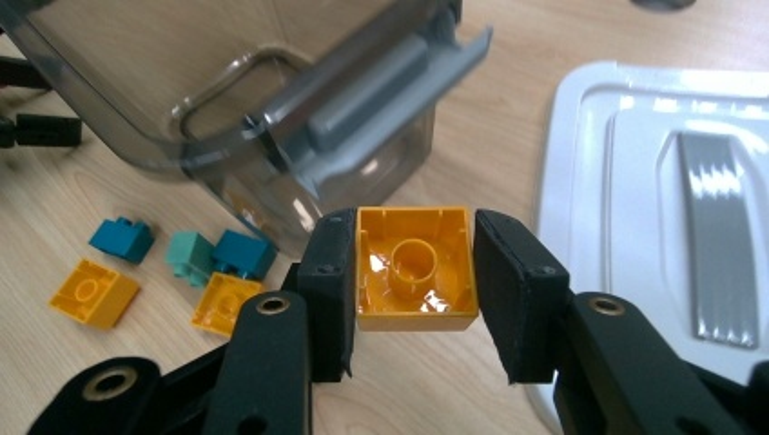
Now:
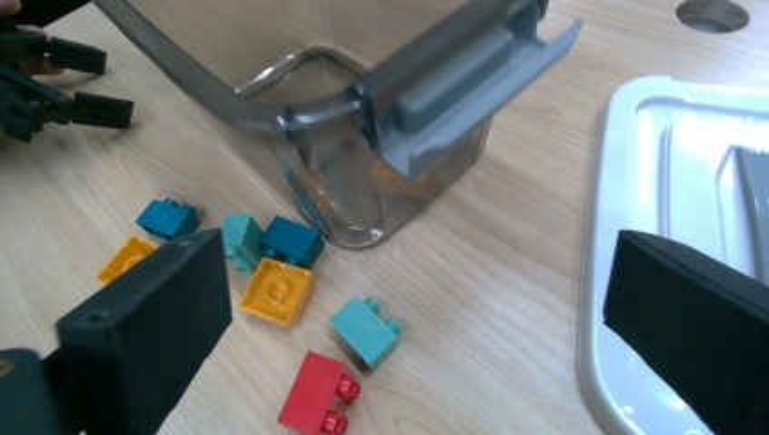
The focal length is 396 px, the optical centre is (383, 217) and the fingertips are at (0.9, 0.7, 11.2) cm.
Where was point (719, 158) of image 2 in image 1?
[660, 145]
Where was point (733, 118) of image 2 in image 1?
[677, 102]
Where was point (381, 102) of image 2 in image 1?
[283, 129]
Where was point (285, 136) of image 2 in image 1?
[187, 175]
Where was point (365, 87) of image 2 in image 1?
[265, 116]
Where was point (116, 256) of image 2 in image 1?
[68, 280]
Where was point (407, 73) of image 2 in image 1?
[312, 95]
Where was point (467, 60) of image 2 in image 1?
[379, 73]
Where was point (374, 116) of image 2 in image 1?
[275, 145]
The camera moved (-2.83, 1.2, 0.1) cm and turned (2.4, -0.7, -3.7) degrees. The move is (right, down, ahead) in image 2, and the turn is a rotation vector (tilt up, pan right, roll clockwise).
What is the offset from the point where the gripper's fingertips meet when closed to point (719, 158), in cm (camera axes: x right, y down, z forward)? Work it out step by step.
In image 1: (660, 145)
Lens distortion: small
Without the rotation = (660, 145) rotated by (-2.4, 0.7, 3.7) degrees = (669, 180)
Parallax in x = 669 - 719 = -50 px
Pixels from centre = 669 - 383 = 286 px
Depth = (focal length * move right - pixels from centre * move ahead) / parallax = (396 * (-2.83) - 286 * 0.1) / (-50) = (-1120.68 - 28.6) / (-50) = -1149.28 / (-50) = 23.0 cm
Right of the camera: about 19.7 cm
Down from the camera: about -3.4 cm
Offset = (right, down, depth) - fingertips = (19.7, -3.4, 23.0) - (0.9, 0.7, 11.2) = (18.8, -4.1, 11.8) cm
Is that point where the fingertips would close? no
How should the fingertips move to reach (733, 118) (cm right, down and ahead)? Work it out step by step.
In image 1: (677, 102)
Lens distortion: small
Without the rotation = (677, 102) rotated by (-2.4, 0.7, 3.7) degrees = (688, 138)
Parallax in x = 688 - 733 = -45 px
Pixels from centre = 688 - 383 = 305 px
Depth = (focal length * move right - pixels from centre * move ahead) / parallax = (396 * (-2.83) - 305 * 0.1) / (-45) = (-1120.68 - 30.5) / (-45) = -1151.18 / (-45) = 25.6 cm
Right of the camera: about 22.9 cm
Down from the camera: about -6.4 cm
Offset = (right, down, depth) - fingertips = (22.9, -6.4, 25.6) - (0.9, 0.7, 11.2) = (22.0, -7.1, 14.4) cm
Is that point where the fingertips would close? no
